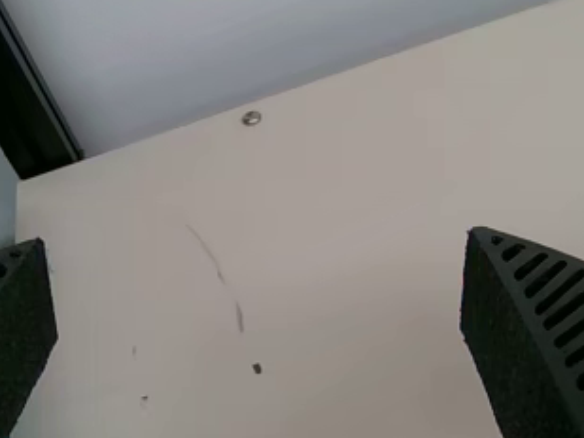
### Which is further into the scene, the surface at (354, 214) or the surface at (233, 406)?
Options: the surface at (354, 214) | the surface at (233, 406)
the surface at (354, 214)

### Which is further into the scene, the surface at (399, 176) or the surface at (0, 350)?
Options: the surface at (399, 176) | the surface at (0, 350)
the surface at (399, 176)

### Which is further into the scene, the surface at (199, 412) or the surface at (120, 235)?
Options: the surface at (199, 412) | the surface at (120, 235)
the surface at (120, 235)

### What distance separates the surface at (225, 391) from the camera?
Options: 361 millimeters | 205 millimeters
361 millimeters

